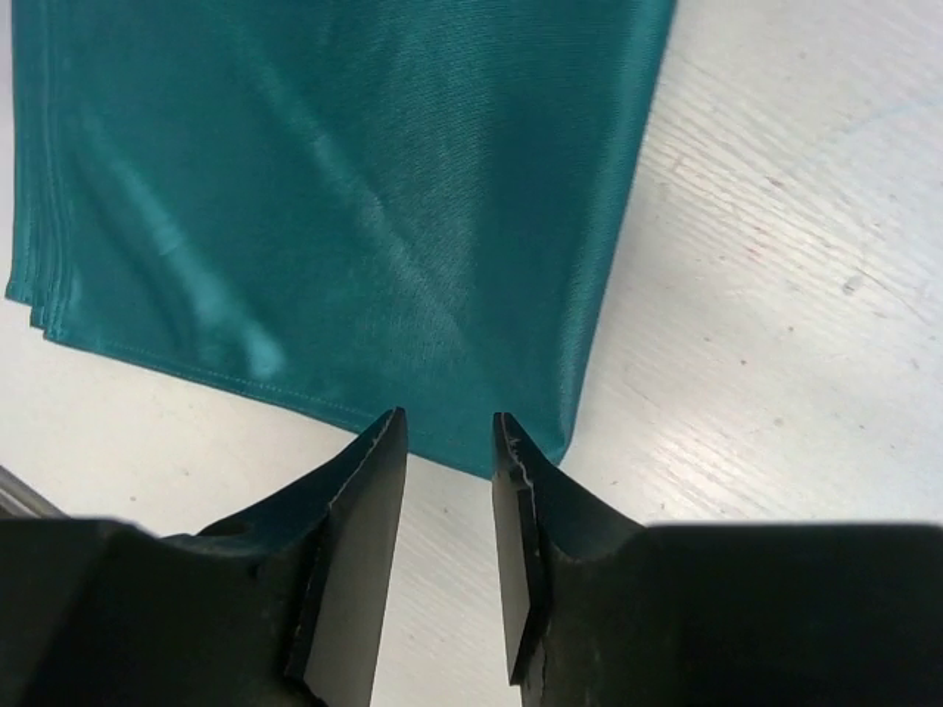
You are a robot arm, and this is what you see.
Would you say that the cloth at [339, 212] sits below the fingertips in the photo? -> no
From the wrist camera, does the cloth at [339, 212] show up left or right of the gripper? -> left
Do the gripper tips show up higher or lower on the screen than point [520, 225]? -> lower
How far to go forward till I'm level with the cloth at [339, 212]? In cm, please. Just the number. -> 9.7
